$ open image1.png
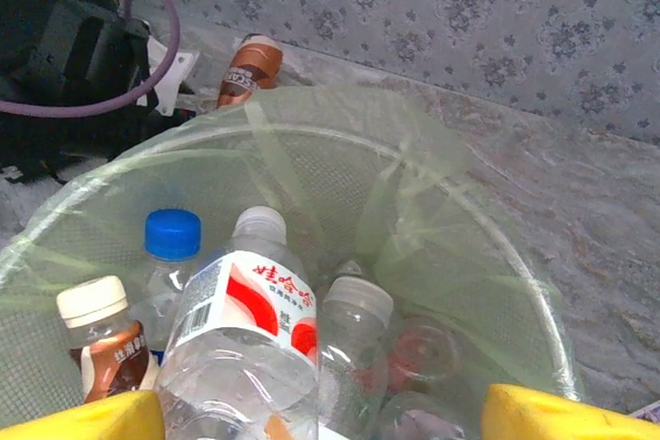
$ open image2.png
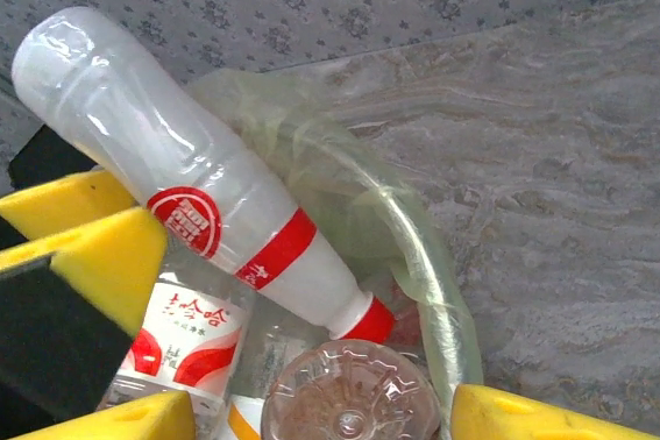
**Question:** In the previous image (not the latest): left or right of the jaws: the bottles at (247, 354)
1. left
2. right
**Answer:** 1. left

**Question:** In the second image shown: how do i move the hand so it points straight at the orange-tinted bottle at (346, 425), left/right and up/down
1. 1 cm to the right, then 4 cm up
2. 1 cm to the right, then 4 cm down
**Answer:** 2. 1 cm to the right, then 4 cm down

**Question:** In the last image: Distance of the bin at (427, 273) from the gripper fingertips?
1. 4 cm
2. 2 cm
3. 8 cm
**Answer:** 3. 8 cm

